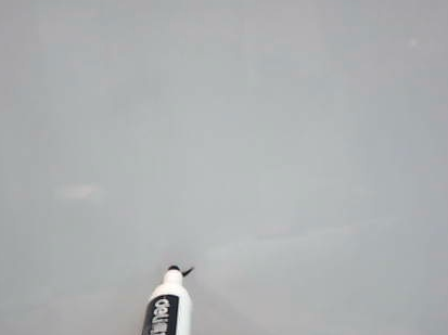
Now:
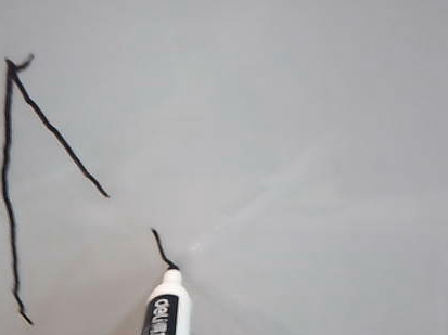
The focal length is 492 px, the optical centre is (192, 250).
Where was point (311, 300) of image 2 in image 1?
out of view
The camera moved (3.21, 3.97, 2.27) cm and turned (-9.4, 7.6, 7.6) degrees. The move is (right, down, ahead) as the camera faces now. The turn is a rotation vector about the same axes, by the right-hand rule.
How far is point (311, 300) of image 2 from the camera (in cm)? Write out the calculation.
Match in image 1: out of view, so can't triangulate
Depth by eye ≈ 17.1 cm
